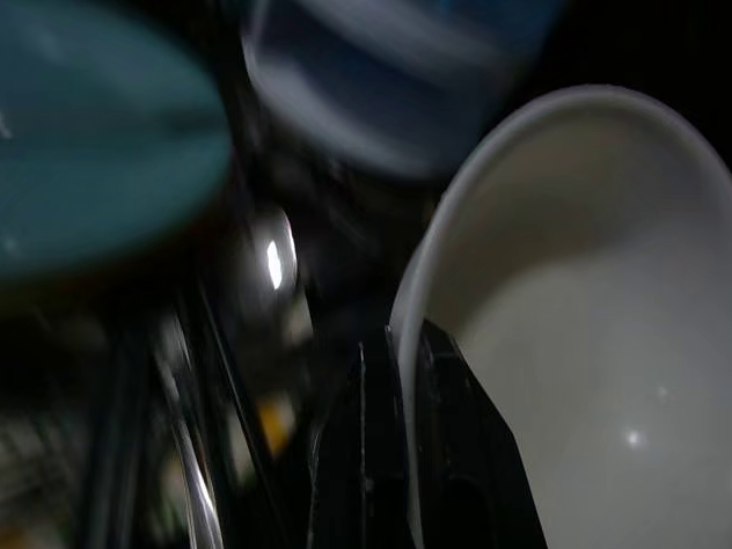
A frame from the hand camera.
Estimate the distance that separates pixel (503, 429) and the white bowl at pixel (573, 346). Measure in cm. Approx. 8.6 cm.
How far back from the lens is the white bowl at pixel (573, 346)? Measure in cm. Approx. 14.7 cm.
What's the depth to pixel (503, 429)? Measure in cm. Approx. 7.3 cm.
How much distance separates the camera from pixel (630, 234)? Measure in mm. Approx. 149 mm.
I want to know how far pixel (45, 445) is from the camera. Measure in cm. Approx. 14.4 cm.
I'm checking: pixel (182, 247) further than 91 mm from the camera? Yes.
